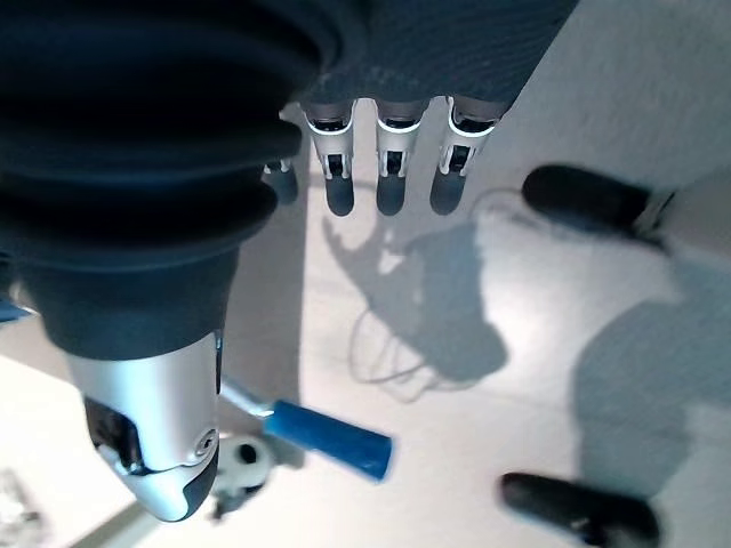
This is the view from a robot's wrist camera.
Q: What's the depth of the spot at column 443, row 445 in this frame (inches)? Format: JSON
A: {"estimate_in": 24.9}
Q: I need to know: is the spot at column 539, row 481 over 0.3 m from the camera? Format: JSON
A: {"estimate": true}
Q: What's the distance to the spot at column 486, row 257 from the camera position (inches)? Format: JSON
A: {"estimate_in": 21.4}
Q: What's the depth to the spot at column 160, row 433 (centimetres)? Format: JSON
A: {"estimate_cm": 16.5}
